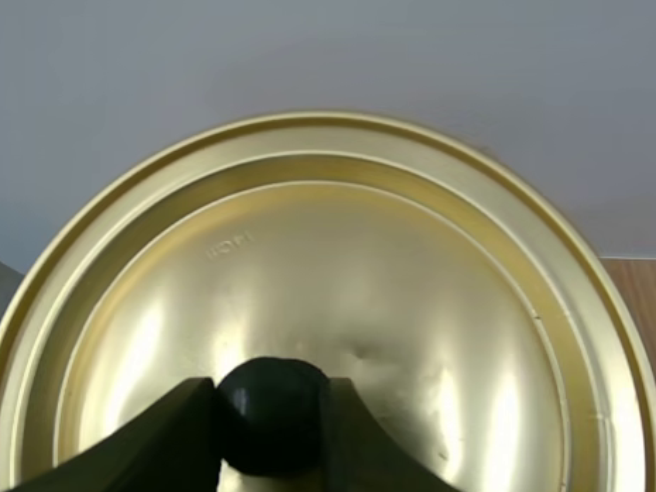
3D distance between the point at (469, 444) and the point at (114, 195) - 4.8 inches
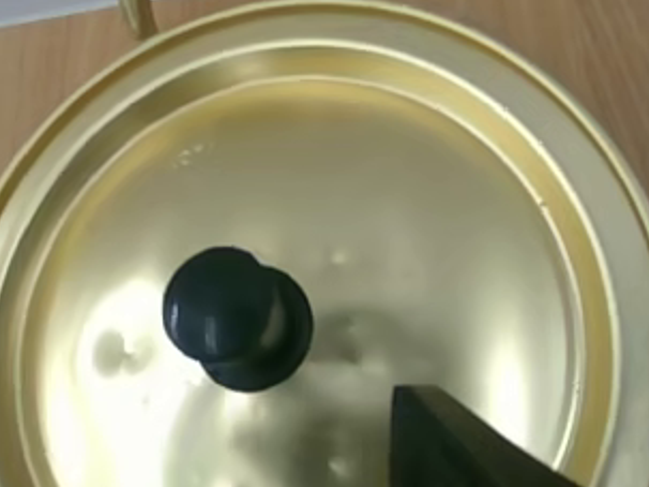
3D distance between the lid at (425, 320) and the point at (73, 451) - 3.4 inches
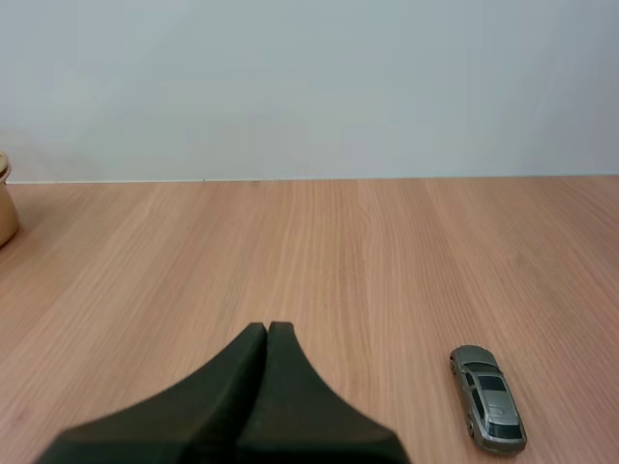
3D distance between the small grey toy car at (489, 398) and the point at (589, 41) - 15.2 inches
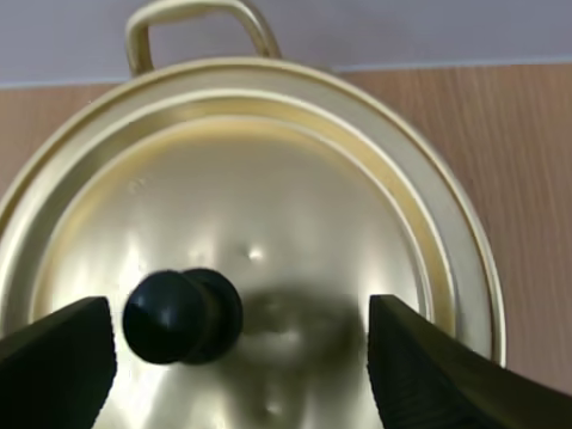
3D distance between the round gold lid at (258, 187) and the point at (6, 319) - 3.6 inches
